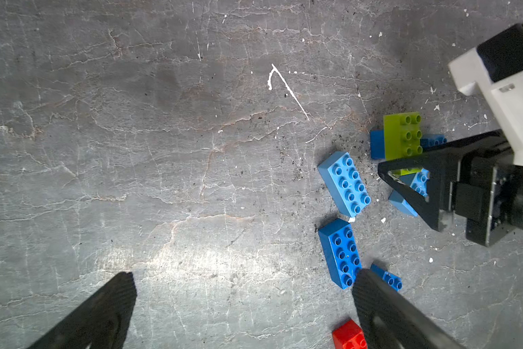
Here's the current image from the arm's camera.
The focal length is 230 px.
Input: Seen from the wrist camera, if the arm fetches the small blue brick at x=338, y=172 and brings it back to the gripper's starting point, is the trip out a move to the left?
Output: no
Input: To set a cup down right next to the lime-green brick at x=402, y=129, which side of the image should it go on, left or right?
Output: right
